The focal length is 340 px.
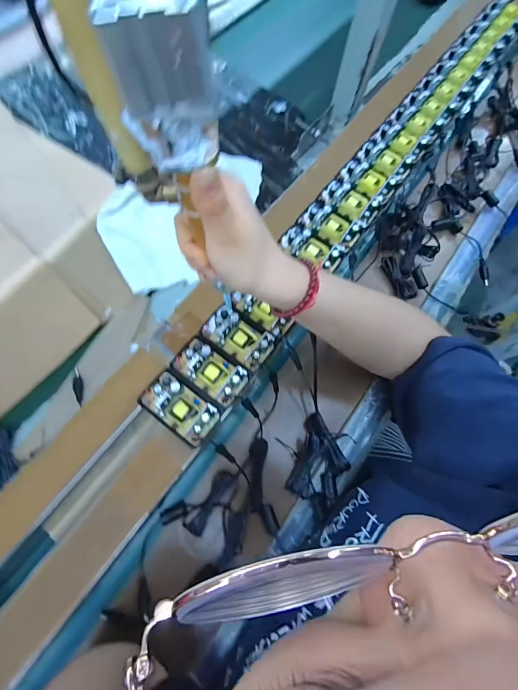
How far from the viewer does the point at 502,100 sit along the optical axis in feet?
1.96

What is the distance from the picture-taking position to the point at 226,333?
0.37 metres

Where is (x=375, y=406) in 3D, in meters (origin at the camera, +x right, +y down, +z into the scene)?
(0.140, 0.072, 0.413)

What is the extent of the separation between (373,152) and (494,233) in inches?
9.06

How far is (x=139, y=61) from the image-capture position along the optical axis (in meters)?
0.13

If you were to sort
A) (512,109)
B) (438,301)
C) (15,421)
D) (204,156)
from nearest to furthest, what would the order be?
1. (204,156)
2. (15,421)
3. (438,301)
4. (512,109)

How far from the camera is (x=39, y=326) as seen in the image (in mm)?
496

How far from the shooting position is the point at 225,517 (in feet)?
1.23

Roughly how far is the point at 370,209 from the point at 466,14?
571 mm

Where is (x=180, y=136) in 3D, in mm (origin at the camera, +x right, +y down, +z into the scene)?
(-41, -109, 171)

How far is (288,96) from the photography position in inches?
23.18

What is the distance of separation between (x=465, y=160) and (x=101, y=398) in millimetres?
657

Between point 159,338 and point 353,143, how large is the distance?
0.41 metres

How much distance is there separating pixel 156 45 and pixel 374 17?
0.49 metres

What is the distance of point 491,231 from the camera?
0.52 metres

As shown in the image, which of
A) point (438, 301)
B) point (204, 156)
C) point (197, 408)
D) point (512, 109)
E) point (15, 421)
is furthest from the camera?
point (512, 109)

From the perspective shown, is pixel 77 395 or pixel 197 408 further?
pixel 77 395

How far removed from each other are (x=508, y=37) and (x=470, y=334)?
0.60 metres

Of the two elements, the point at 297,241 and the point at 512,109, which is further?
the point at 512,109

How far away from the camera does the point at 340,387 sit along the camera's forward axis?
569 millimetres

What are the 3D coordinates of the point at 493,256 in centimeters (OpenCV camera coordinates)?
(95.1, -36.2, 136.9)

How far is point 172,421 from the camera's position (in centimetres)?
35.1

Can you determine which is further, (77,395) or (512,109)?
(512,109)
